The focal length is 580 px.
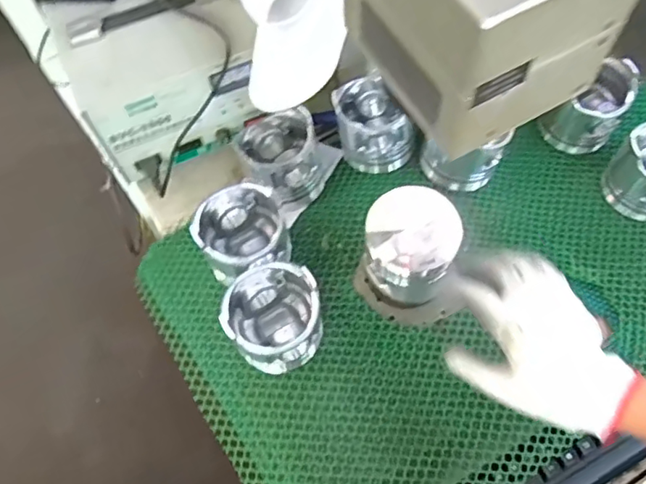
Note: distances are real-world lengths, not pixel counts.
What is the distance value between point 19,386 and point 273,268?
3.813ft

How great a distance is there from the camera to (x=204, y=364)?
1.972 feet

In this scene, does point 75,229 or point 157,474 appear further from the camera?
point 75,229

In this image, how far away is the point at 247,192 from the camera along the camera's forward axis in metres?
0.61

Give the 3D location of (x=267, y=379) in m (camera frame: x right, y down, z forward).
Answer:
(-0.055, 0.139, 0.587)

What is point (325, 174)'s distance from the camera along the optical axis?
0.70 metres

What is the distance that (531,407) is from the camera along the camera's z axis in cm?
42.9

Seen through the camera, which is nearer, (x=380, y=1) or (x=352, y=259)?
(x=380, y=1)

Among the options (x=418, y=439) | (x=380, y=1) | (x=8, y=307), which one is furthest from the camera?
(x=8, y=307)

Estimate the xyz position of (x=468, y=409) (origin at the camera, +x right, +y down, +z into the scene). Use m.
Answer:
(0.144, 0.166, 0.561)

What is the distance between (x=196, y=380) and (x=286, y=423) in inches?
4.12

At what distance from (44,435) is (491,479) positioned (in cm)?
123.1

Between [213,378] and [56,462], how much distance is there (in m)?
1.05

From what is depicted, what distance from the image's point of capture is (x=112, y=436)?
4.828 ft

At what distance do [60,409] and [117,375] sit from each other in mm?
145

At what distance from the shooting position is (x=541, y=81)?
277 millimetres

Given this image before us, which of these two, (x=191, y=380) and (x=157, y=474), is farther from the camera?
(x=157, y=474)

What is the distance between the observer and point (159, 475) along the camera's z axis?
1.50 metres

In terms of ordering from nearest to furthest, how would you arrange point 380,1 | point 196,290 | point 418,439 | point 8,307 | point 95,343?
point 380,1 < point 418,439 < point 196,290 < point 95,343 < point 8,307

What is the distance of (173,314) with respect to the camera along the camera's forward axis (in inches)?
24.59

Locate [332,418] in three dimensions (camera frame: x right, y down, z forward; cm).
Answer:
(1.0, 17.3, 56.5)

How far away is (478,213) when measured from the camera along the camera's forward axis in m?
0.66

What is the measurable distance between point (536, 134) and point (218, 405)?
1.611 feet
